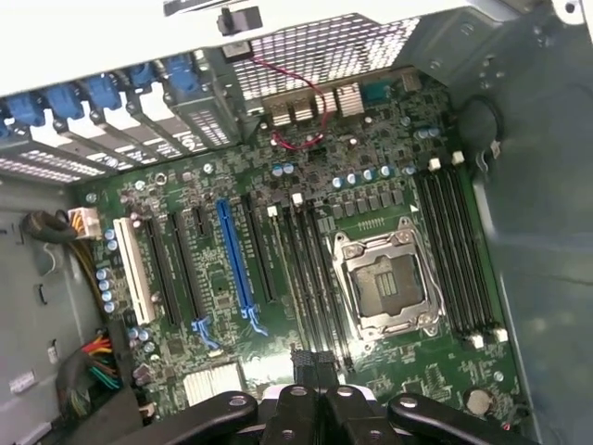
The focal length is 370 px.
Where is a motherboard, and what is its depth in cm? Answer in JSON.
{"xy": [247, 255], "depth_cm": 31.0}
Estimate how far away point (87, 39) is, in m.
0.157
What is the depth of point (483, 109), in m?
0.270
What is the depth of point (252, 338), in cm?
30.8
